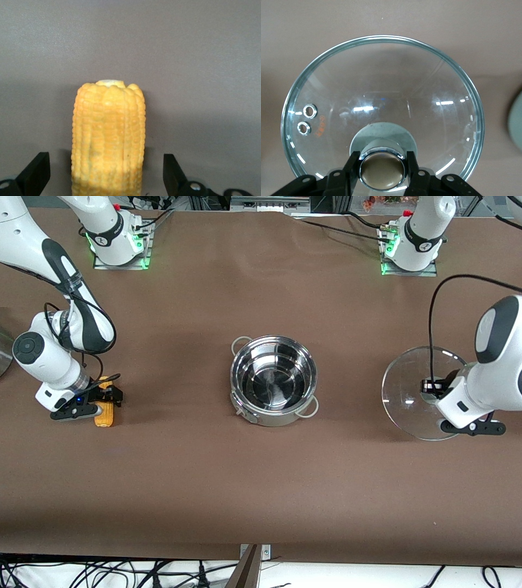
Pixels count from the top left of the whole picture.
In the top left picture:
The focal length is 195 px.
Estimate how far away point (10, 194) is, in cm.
9.9
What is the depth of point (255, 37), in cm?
15.6
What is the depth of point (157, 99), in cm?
16.1
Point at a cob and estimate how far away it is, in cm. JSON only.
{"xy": [109, 137], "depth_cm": 11.9}
